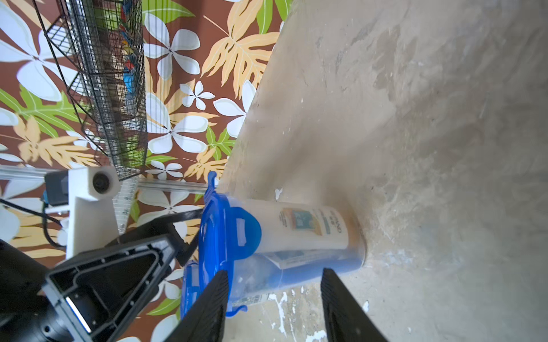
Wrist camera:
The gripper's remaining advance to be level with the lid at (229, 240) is 1.3 inches.
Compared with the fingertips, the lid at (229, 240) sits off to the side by 1.2 inches left.
